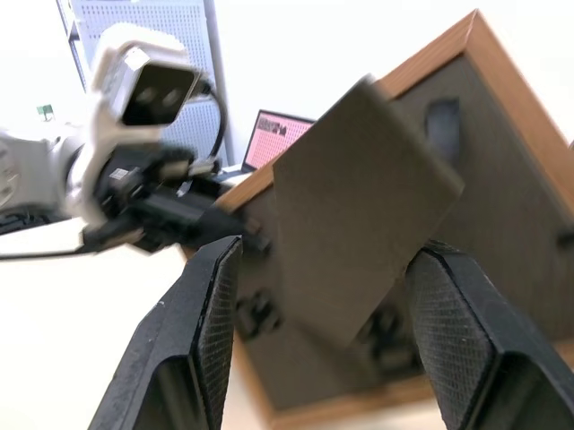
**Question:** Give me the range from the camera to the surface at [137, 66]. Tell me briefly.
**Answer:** Approximately 17.0 centimetres.

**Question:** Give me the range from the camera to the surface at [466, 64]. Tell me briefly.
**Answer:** Approximately 12.8 centimetres.

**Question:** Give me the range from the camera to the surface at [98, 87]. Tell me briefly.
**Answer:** Approximately 18.1 centimetres.

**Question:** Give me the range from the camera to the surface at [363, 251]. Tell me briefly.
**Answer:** Approximately 10.3 centimetres.

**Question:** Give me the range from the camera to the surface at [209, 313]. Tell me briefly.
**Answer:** Approximately 6.6 centimetres.

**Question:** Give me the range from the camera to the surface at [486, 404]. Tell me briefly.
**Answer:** Approximately 6.2 centimetres.

